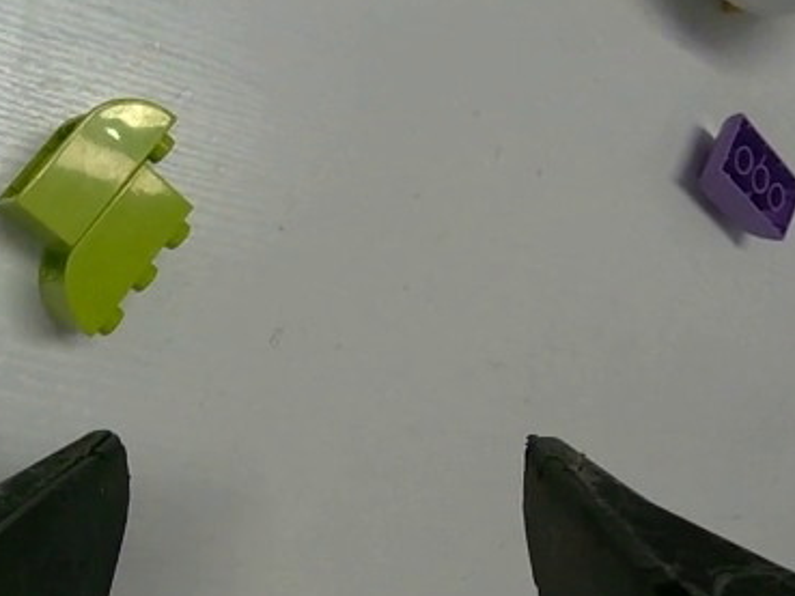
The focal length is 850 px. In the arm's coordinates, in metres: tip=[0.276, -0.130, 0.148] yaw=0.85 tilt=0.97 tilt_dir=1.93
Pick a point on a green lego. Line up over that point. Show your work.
Green lego: at (93, 199)
Spot straight below the gripper: (87, 384)
Offset right in the picture ≈ -0.007 m
Offset up in the picture ≈ 0.054 m
Picture right, in the arm's axes = (cos(yaw), sin(yaw)) = (cos(0.85), sin(0.85)) = (0.660, 0.751)
Picture up, in the arm's axes = (-sin(yaw), cos(yaw)) = (-0.751, 0.660)
Move = offset right * picture right + offset up * picture up = -0.007 * (0.660, 0.751) + 0.054 * (-0.751, 0.660) = (-0.045, 0.030) m
Target = tip + move = (0.276, -0.130) + (-0.045, 0.030) = (0.231, -0.100) m
Length of the move = sqrt((-0.045)^2 + 0.030^2) = 0.054 m
Lined up before moving (within 0.02 m)? 0.054 >= 0.02, so no
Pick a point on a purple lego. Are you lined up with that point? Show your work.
Purple lego: at (748, 183)
Spot straight below the gripper: (87, 384)
Offset right in the picture ≈ 0.302 m
Offset up in the picture ≈ 0.082 m
Picture right, in the arm's axes = (cos(yaw), sin(yaw)) = (cos(0.85), sin(0.85)) = (0.660, 0.751)
Picture up, in the arm's axes = (-sin(yaw), cos(yaw)) = (-0.751, 0.660)
Move = offset right * picture right + offset up * picture up = 0.302 * (0.660, 0.751) + 0.082 * (-0.751, 0.660) = (0.138, 0.281) m
Target = tip + move = (0.276, -0.130) + (0.138, 0.281) = (0.414, 0.151) m
Length of the move = sqrt(0.138^2 + 0.281^2) = 0.313 m
Lined up (within 0.02 m)? 0.313 >= 0.02, so no
